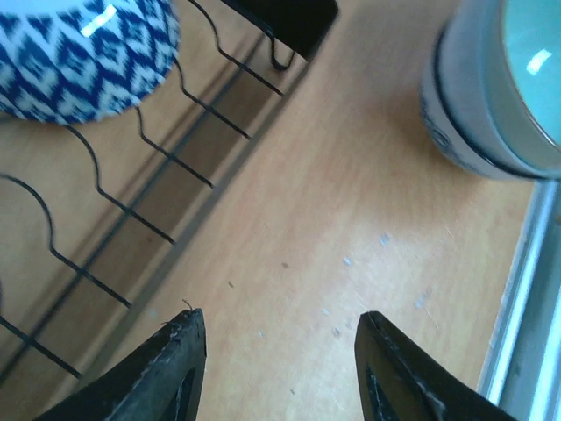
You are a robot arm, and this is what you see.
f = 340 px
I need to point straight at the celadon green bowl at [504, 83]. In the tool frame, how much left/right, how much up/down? To center the celadon green bowl at [504, 83] on the tool axis, the gripper moves 10.0 cm to the right and 5.6 cm up.
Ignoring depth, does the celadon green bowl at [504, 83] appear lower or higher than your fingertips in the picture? In the picture, the celadon green bowl at [504, 83] appears higher than the fingertips.
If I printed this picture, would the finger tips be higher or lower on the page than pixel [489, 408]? In the picture, the finger tips appear higher than pixel [489, 408].
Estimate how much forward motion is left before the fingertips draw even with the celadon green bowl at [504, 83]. Roughly 9.3 cm ahead of the tips.
